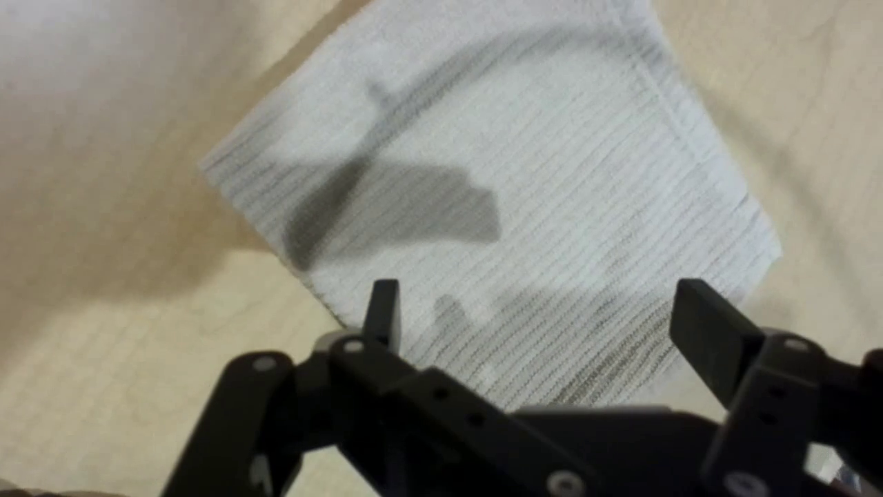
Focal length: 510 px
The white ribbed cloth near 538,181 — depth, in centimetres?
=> ~22.5 cm
